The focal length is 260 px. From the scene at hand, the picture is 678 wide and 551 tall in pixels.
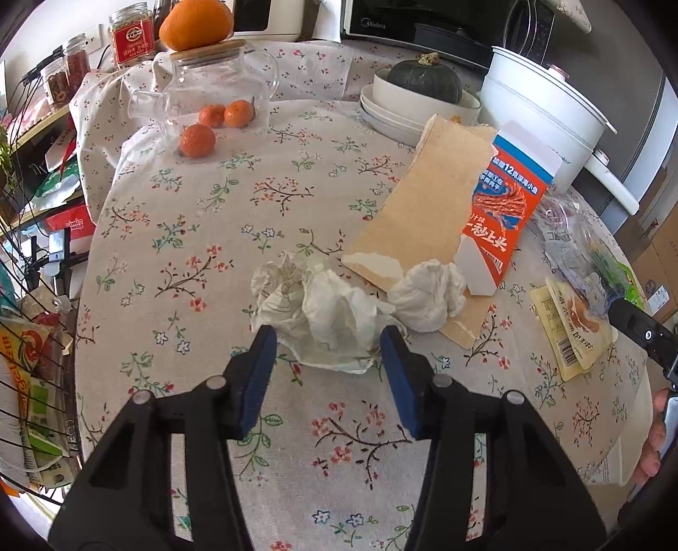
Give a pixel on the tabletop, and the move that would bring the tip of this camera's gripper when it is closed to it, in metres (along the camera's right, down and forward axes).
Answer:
(297, 178), offset (-0.029, -0.118, 0.106)

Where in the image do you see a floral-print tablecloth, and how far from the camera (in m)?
(220, 237), 0.187 m

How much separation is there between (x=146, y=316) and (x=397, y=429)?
0.567 ft

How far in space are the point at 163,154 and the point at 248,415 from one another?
1.004ft

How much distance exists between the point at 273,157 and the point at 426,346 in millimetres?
227

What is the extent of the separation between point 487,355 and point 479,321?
2.7 centimetres

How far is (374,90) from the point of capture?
0.895 ft

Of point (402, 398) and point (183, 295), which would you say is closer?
point (402, 398)

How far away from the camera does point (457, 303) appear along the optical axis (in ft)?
0.47

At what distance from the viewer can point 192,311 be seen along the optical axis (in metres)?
0.15

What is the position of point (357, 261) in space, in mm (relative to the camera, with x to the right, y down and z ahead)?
(21, -4, 186)

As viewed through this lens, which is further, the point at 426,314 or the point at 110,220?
the point at 110,220

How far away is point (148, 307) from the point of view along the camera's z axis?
14.7cm

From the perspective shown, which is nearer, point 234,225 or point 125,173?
point 234,225

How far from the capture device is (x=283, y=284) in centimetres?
13.1

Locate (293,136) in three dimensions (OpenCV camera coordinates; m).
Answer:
(-0.043, -0.158, 0.287)

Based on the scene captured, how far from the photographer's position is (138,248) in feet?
0.57

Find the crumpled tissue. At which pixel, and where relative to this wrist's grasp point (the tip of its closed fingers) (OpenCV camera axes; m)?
[322,310], offset (-0.002, -0.015, -0.013)

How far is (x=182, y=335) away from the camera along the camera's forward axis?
0.14 metres

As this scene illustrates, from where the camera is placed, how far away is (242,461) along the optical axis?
10.3 cm
